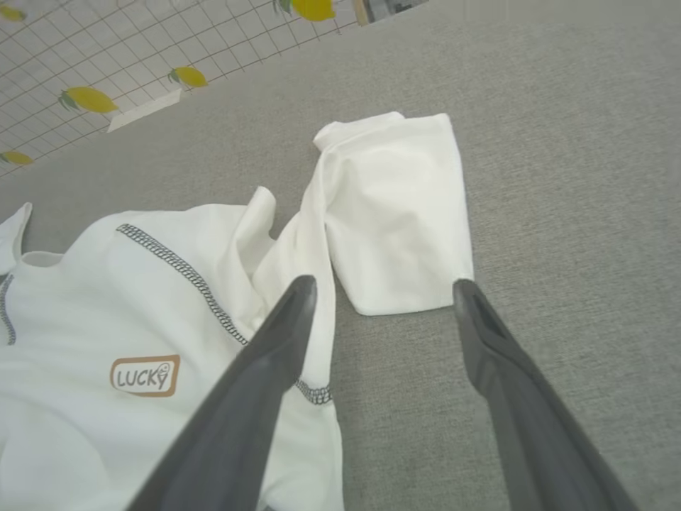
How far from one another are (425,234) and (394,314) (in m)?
0.045

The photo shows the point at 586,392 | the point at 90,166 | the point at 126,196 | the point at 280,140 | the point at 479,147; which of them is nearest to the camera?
the point at 586,392

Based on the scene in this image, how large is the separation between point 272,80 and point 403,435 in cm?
30.8

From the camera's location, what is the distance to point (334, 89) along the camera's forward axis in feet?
0.936

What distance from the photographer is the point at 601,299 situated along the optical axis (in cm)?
15.2

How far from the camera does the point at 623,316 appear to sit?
0.479 ft

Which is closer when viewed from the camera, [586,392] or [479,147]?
[586,392]

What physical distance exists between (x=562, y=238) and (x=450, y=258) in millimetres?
60

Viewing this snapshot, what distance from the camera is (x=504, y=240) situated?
0.586ft

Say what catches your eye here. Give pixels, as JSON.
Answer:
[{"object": "folded-back sleeve", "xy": [401, 213]}]

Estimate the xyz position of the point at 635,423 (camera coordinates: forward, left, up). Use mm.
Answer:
(130, -122, -69)

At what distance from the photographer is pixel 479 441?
14.9cm

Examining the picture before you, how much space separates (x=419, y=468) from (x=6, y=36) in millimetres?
1050

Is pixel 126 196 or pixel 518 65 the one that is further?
pixel 126 196

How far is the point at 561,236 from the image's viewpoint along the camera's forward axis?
0.556 feet

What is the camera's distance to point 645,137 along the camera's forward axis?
17.8 centimetres

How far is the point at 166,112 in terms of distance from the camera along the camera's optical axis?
36.0cm

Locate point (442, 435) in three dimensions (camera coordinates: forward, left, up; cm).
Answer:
(15.6, -4.7, -8.3)
